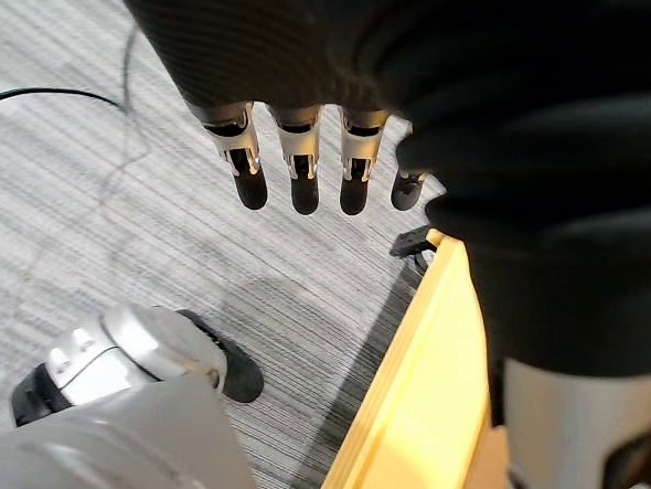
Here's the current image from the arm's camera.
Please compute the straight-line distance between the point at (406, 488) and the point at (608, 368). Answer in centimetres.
roughly 44.9 cm
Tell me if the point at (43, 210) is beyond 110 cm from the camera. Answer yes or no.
no
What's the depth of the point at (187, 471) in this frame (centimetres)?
roughly 13.8 cm
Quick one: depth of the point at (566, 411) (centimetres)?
roughly 5.4 cm
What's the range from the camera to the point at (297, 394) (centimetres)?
roughly 56.6 cm
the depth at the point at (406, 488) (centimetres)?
roughly 39.4 cm
